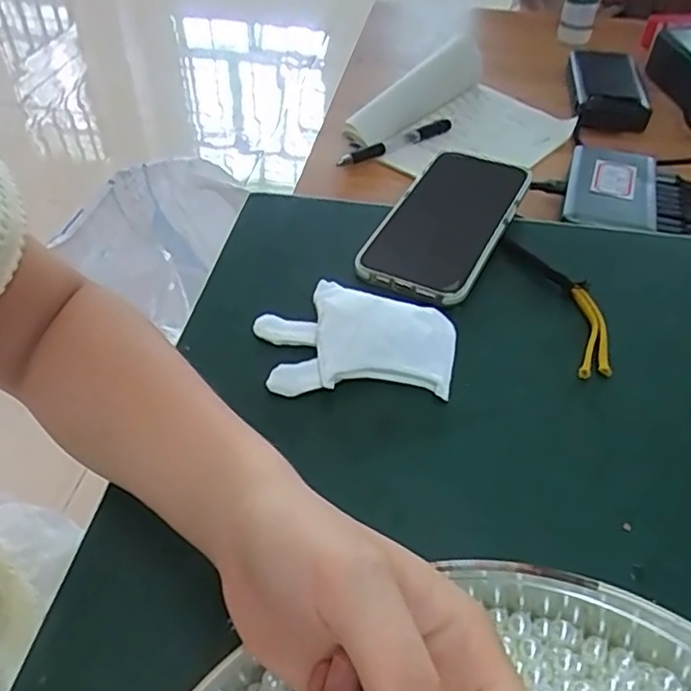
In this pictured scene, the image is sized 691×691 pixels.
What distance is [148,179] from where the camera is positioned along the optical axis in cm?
73.3

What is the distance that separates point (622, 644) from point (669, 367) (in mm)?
195

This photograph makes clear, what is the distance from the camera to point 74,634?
0.289m

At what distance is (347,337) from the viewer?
0.381m

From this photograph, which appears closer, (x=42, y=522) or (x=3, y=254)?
(x=3, y=254)

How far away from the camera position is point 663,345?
41.7 centimetres

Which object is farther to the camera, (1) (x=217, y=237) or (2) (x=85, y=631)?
(1) (x=217, y=237)

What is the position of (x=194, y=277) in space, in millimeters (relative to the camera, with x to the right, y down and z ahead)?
(-187, -84, 787)

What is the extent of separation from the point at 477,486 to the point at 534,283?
16.3 cm

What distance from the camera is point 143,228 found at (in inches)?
27.85

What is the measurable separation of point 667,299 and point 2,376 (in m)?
0.415

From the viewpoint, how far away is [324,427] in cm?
36.3

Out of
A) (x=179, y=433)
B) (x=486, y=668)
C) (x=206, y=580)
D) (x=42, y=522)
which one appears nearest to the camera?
(x=486, y=668)

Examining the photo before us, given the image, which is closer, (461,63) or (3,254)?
(3,254)

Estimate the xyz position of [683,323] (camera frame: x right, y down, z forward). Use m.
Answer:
(0.225, -0.015, 0.424)

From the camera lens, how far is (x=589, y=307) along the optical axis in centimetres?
41.3

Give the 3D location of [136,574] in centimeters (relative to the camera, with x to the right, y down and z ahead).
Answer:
(-10.0, 10.9, 30.4)

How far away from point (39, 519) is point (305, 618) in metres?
0.340

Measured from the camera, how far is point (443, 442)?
0.360m

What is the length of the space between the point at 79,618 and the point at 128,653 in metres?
0.028

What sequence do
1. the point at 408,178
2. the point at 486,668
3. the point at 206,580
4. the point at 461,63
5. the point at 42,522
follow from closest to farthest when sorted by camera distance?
the point at 486,668
the point at 206,580
the point at 42,522
the point at 408,178
the point at 461,63

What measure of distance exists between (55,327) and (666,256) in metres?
0.408

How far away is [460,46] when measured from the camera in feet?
2.434
